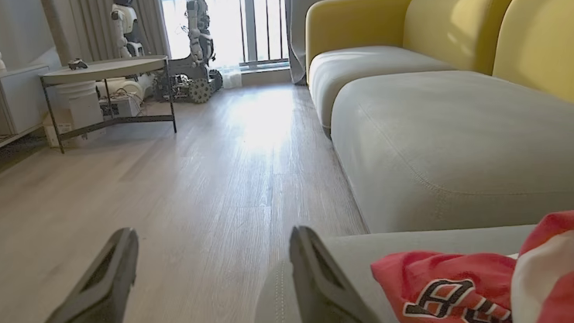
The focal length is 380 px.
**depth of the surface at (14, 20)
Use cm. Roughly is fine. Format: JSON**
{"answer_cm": 246}

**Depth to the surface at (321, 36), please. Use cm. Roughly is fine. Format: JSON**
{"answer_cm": 293}

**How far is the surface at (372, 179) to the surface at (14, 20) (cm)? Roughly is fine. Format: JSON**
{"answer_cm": 281}

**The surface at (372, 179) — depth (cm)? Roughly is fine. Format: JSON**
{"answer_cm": 98}

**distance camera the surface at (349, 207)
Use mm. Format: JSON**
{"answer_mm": 1356}

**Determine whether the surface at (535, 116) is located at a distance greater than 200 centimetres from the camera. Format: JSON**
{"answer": false}

